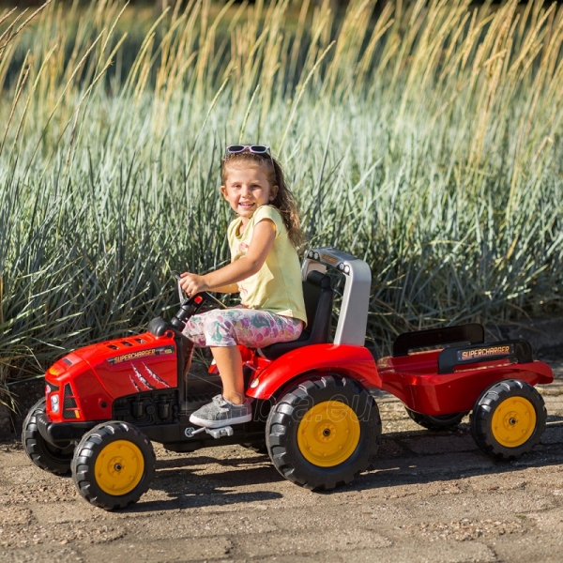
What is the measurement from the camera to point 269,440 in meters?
6.59

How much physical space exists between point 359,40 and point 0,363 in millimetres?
5171

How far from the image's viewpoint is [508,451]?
23.7 feet

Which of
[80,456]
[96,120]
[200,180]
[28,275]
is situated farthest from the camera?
[96,120]

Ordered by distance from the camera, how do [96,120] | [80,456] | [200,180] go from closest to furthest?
[80,456], [200,180], [96,120]

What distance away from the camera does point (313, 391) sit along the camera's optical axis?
260 inches

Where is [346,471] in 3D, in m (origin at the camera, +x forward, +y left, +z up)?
(6.70, -0.25, -0.72)

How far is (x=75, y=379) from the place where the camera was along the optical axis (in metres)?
6.38

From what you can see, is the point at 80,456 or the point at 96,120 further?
the point at 96,120

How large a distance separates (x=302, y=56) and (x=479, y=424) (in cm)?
1712

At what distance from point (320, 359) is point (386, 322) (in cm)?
313

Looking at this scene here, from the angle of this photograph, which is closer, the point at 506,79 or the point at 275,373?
the point at 275,373

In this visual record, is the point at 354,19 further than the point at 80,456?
Yes

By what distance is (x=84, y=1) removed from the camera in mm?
33517

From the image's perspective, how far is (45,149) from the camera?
1177 cm

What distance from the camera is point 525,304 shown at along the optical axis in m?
10.8

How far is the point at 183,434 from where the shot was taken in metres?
6.69

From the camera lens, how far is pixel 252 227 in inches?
273

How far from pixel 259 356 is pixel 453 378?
0.88 m

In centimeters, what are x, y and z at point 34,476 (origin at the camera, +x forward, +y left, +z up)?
(703, 98, -77)

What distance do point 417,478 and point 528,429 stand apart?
1.96 feet

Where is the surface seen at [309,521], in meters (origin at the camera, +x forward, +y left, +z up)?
(6.13, -0.10, -0.83)

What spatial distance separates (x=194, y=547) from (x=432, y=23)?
5.84 m
